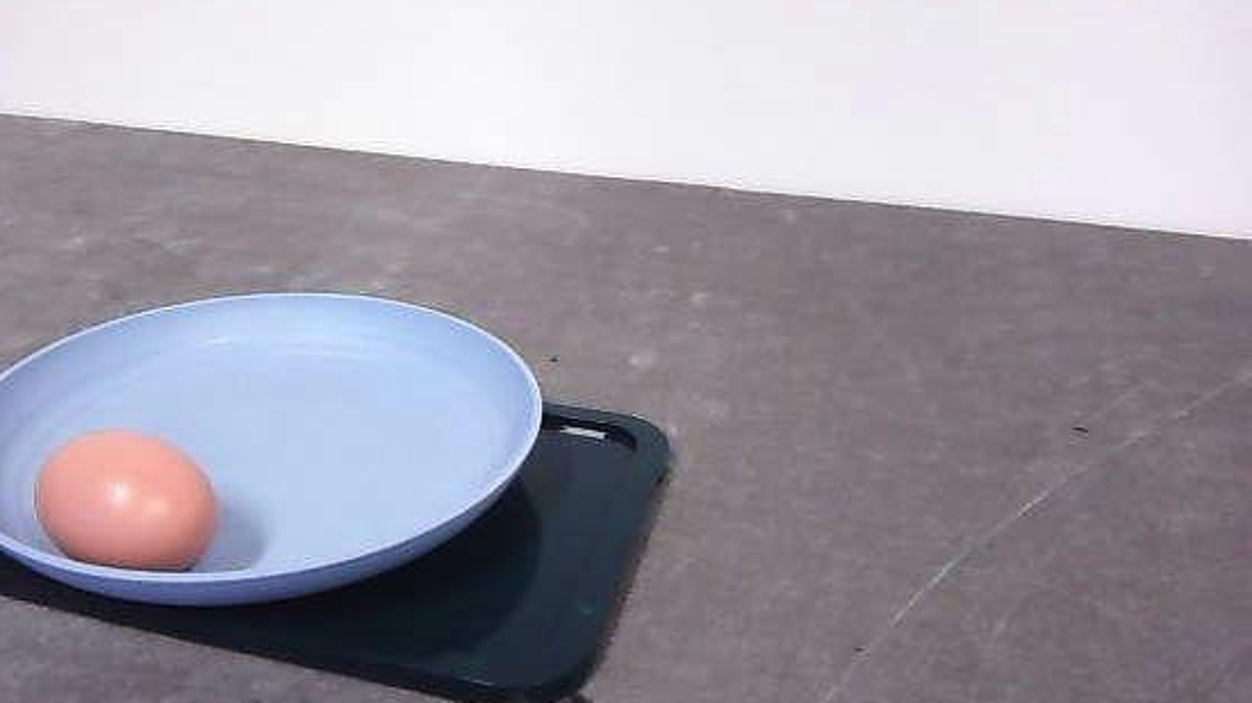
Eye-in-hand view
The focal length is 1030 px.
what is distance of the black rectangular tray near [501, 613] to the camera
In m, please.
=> 0.32m
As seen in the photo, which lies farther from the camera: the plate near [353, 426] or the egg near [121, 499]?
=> the plate
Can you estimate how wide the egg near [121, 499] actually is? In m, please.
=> 0.05m
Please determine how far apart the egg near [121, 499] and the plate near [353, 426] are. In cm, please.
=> 11cm
